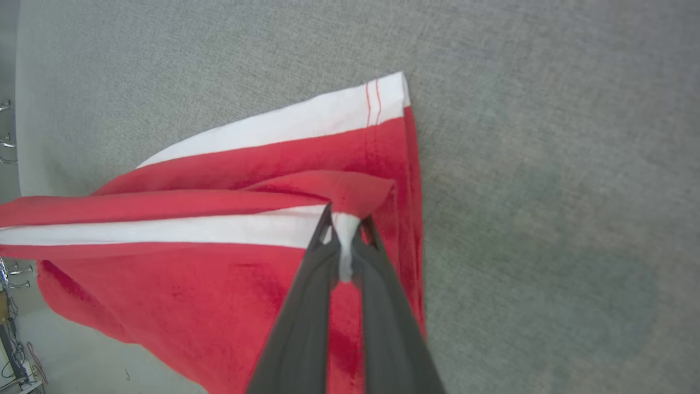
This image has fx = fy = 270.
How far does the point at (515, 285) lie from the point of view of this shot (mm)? about 121 millimetres
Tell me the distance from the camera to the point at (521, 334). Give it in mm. about 122 millimetres
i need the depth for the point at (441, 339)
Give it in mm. about 135 millimetres
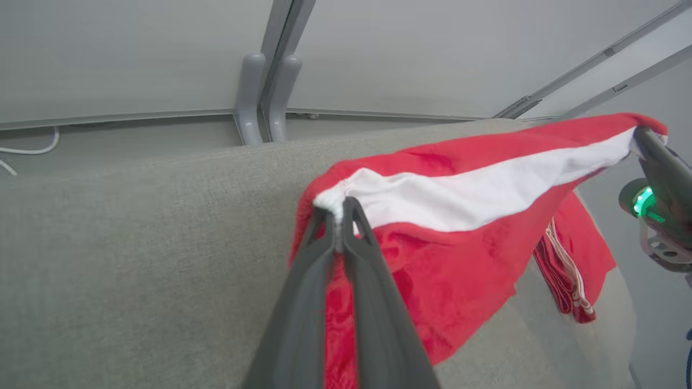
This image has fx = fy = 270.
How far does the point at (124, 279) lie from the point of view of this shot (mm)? about 179 millimetres
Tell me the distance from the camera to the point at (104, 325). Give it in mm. about 164 millimetres
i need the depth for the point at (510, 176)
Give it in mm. about 183 millimetres
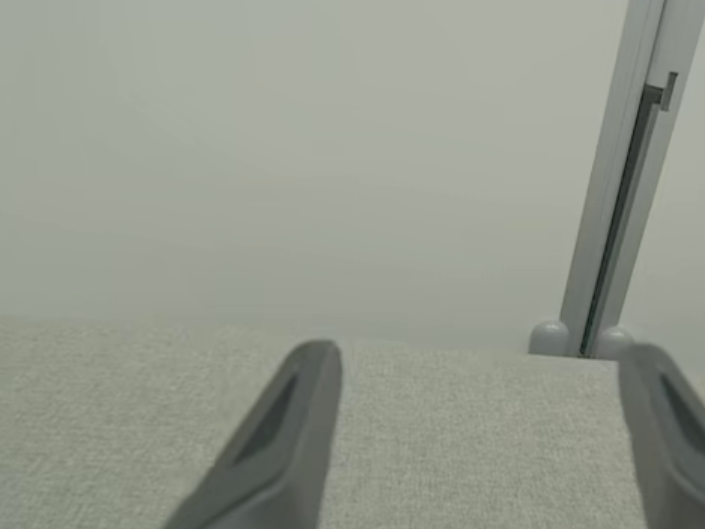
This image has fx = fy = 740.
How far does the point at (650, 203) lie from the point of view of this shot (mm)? about 691 millimetres
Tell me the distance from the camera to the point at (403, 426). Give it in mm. about 357 millimetres
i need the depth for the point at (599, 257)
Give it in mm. about 719 millimetres
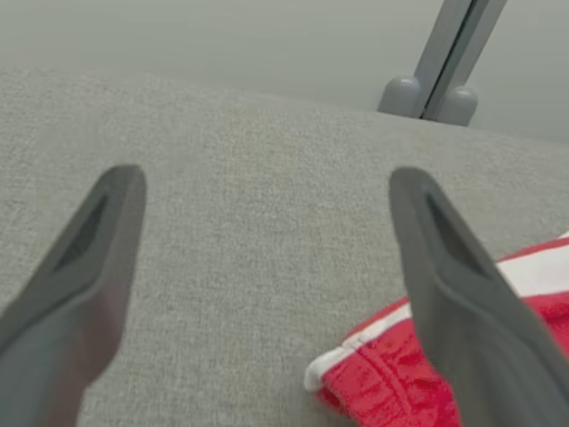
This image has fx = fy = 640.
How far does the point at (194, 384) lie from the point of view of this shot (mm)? about 236 millimetres
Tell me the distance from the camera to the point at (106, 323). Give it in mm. about 84 millimetres
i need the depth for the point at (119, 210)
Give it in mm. about 94 millimetres
